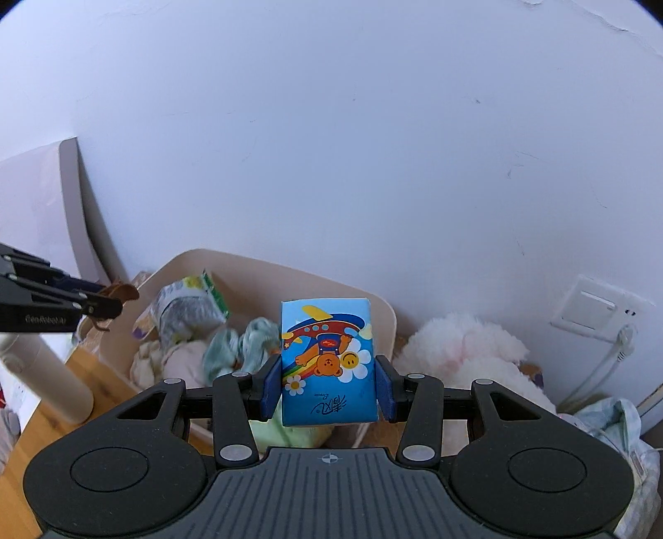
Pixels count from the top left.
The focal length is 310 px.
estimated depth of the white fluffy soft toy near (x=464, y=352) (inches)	12
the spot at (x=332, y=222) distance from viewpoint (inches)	14
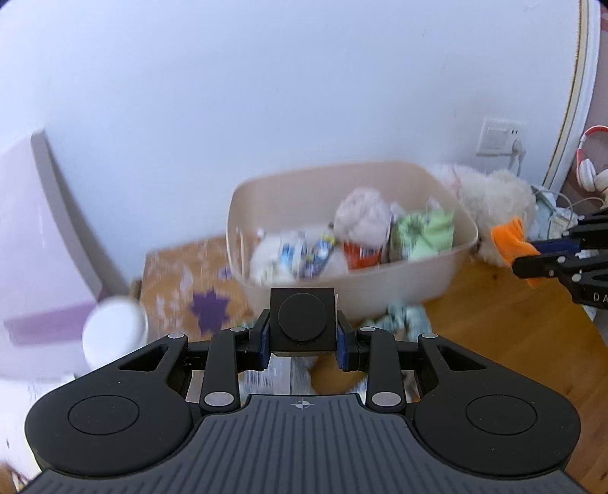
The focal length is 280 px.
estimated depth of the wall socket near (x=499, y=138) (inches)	19
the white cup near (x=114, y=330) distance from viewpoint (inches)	7
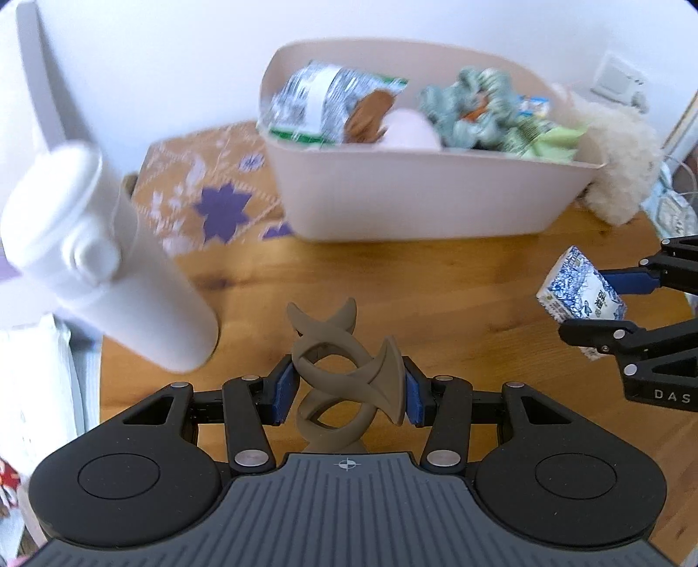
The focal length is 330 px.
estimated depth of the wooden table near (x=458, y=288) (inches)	11
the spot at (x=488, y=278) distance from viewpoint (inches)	11
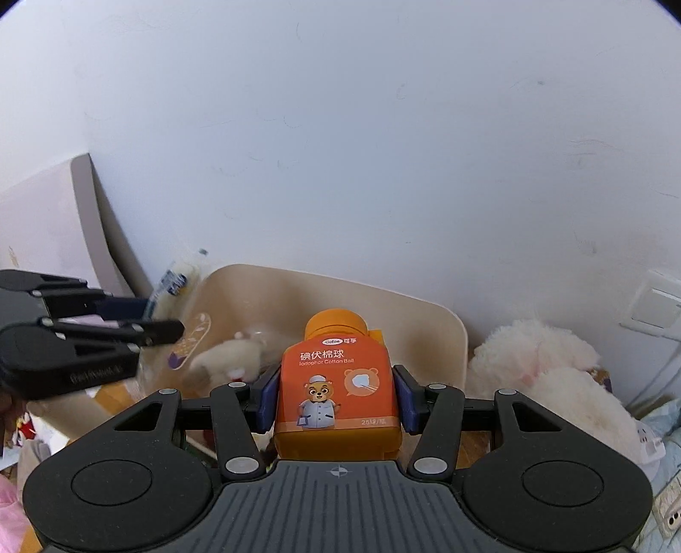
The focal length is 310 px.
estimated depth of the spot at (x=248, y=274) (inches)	15
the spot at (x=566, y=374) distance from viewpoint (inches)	8
